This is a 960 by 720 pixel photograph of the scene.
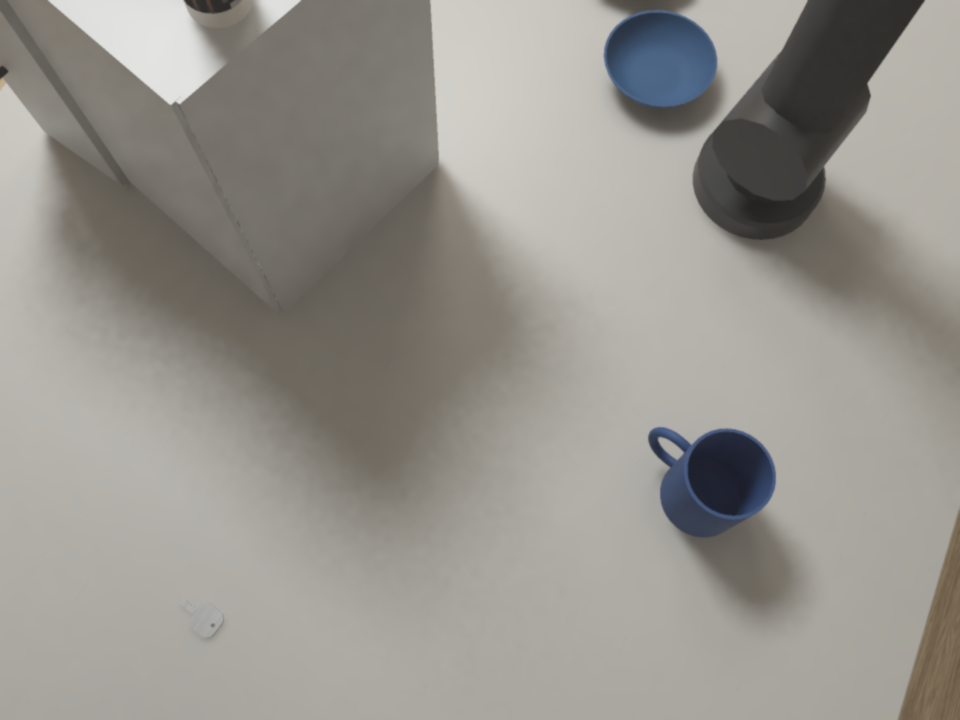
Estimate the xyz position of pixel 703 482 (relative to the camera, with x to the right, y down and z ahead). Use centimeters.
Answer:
(22.2, 12.2, 94.0)

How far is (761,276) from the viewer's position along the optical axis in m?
1.02

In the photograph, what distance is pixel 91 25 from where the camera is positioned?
2.146 feet

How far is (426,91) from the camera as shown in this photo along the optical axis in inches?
35.89

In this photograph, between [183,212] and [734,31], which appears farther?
[734,31]

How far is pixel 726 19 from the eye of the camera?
1124mm

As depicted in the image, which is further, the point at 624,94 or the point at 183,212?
the point at 624,94

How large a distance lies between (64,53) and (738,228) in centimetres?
67.0

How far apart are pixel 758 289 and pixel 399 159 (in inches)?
15.92

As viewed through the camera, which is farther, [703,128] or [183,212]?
[703,128]

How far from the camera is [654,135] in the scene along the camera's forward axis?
42.19 inches

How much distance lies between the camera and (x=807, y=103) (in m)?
0.84

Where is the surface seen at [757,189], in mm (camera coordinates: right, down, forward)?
(280, -172, 955)

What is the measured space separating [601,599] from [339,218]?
17.87 inches

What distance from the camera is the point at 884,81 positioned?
109.9 cm

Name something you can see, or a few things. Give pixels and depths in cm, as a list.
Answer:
- mug [715, 479]: 94.1 cm

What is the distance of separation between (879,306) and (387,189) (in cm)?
53.7

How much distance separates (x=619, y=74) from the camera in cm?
108.6
